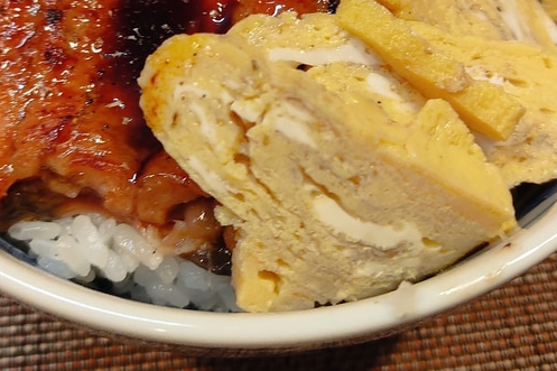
1. Planning a pinch grasp: is the rolled omelette slice at pixel (318, 161) narrower than the 2 cm finger gap?
no
